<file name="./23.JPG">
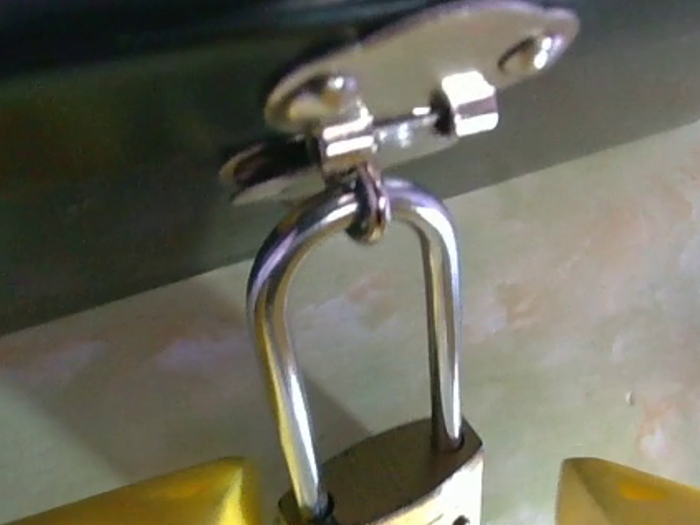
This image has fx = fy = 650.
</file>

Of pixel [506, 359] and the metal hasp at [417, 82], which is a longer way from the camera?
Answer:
pixel [506, 359]
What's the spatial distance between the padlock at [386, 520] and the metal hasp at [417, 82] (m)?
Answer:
about 0.065 meters
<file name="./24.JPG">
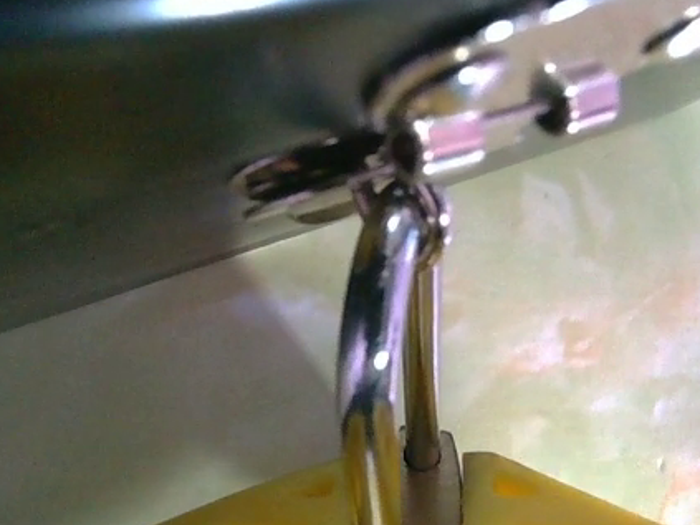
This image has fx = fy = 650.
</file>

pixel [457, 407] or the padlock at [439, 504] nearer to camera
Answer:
the padlock at [439, 504]
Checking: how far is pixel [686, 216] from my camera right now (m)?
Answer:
about 0.142 meters
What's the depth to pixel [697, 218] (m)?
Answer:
about 0.144 meters
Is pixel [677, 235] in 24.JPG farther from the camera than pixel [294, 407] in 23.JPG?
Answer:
yes
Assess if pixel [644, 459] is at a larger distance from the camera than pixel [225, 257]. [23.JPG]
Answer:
yes
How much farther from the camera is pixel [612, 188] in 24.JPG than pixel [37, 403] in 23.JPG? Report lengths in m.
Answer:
0.032 meters
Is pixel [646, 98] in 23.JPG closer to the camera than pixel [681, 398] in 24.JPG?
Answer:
yes
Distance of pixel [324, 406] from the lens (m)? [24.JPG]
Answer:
about 0.104 meters
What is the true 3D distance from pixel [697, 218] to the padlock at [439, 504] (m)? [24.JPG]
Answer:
about 0.101 meters
